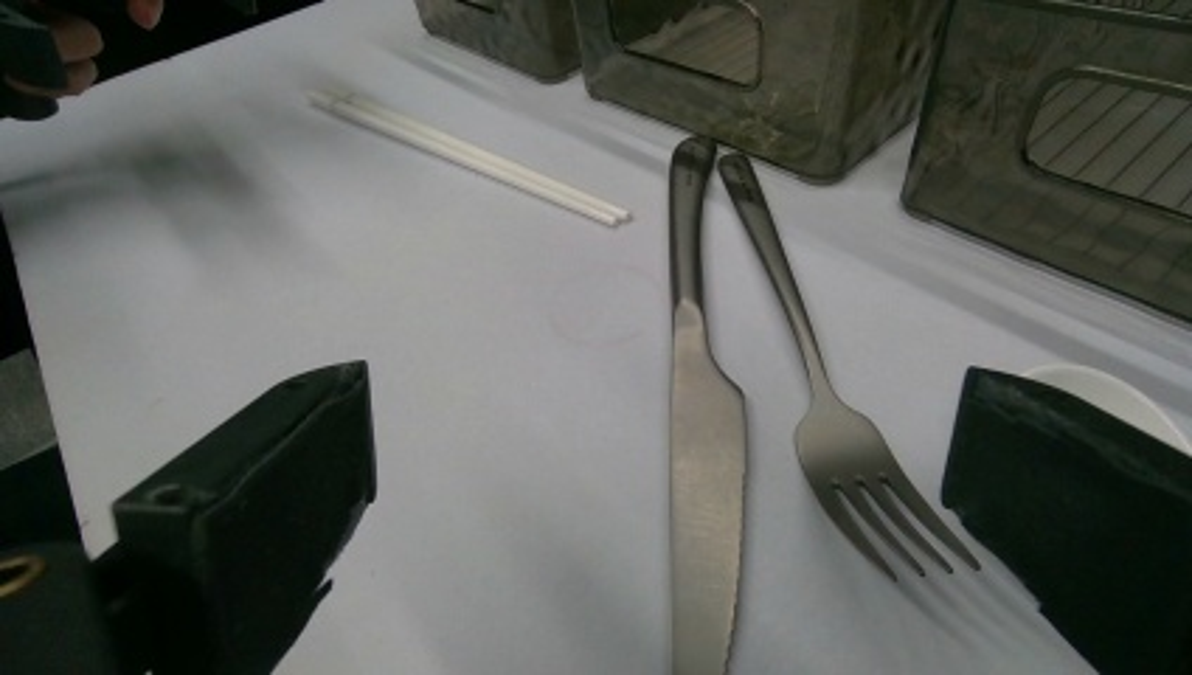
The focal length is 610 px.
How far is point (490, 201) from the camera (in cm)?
26.8
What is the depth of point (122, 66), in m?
0.47
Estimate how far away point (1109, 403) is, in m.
0.16
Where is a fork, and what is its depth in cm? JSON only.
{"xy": [856, 473], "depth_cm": 15.5}
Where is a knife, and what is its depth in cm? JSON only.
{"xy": [707, 395], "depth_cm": 18.0}
